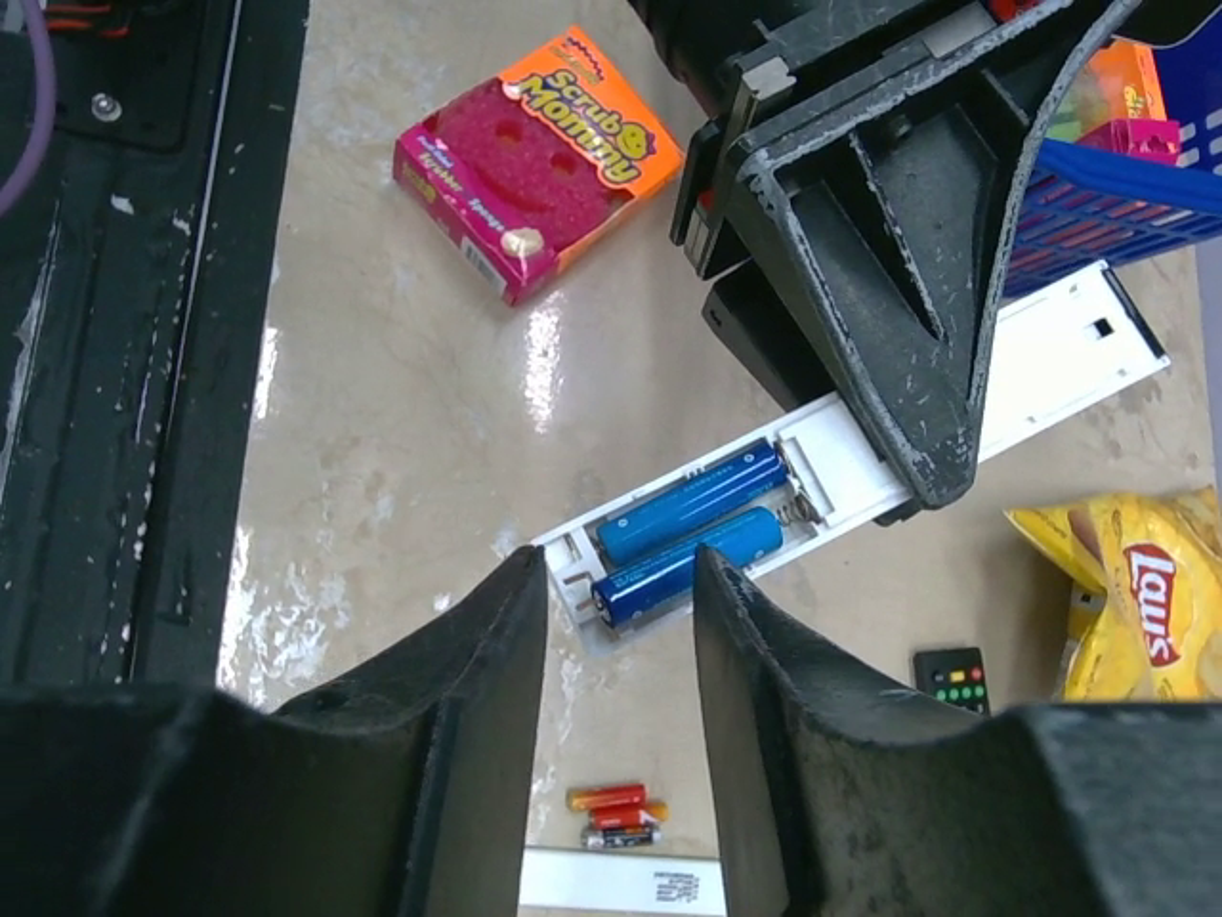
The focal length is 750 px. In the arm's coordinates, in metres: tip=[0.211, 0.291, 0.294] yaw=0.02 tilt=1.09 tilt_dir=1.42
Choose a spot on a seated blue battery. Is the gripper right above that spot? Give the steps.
Seated blue battery: at (722, 488)
Going straight down, the gripper lands at: (607, 563)
Offset right in the picture ≈ 0.024 m
Offset up in the picture ≈ 0.017 m
Picture right, in the arm's axes = (cos(yaw), sin(yaw)) = (cos(0.02), sin(0.02)) = (1.000, 0.020)
Picture up, in the arm's axes = (-sin(yaw), cos(yaw)) = (-0.020, 1.000)
Move = offset right * picture right + offset up * picture up = 0.024 * (1.000, 0.020) + 0.017 * (-0.020, 1.000) = (0.024, 0.017) m
New position = tip + move = (0.211, 0.291) + (0.024, 0.017) = (0.235, 0.308) m
Distance to move = sqrt(0.024^2 + 0.017^2) = 0.029 m
Lined up (within 0.02 m)? 0.029 >= 0.02, so no
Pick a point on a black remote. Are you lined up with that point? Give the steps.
Black remote: at (948, 673)
Going straight down, the gripper lands at: (607, 563)
Offset right in the picture ≈ 0.301 m
Offset up in the picture ≈ -0.048 m
Picture right, in the arm's axes = (cos(yaw), sin(yaw)) = (cos(0.02), sin(0.02)) = (1.000, 0.020)
Picture up, in the arm's axes = (-sin(yaw), cos(yaw)) = (-0.020, 1.000)
Move = offset right * picture right + offset up * picture up = 0.301 * (1.000, 0.020) + (-0.048) * (-0.020, 1.000) = (0.302, -0.042) m
New position = tip + move = (0.211, 0.291) + (0.302, -0.042) = (0.513, 0.249) m
Distance to move = sqrt(0.302^2 + (-0.042)^2) = 0.305 m
Lined up (within 0.02 m)? 0.305 >= 0.02, so no
